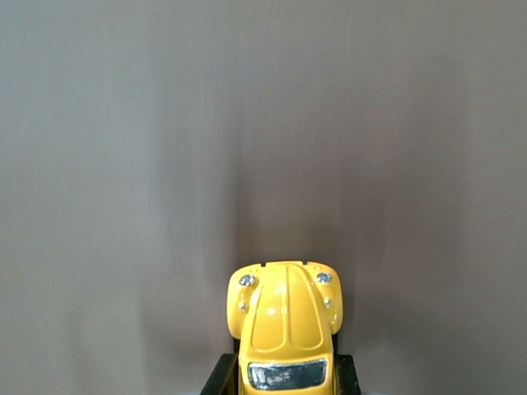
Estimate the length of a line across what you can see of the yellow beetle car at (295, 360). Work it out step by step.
Physical size ≈ 3.6 cm
Opposite edges: (239, 360), (333, 360)
Size in pixels = 333 - 239 = 94 px
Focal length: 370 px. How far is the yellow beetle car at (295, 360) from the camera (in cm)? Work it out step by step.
Depth = focal length * physical size / size in pixels = 370 * 3.6 / 94 = 14.2 cm
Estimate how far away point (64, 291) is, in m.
0.15
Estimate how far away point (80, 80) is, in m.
0.14
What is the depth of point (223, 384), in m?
0.14
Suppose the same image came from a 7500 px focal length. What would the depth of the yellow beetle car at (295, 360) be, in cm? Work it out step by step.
Depth = focal length * physical size / size in pixels = 7500 * 3.6 / 94 = 287.2 cm
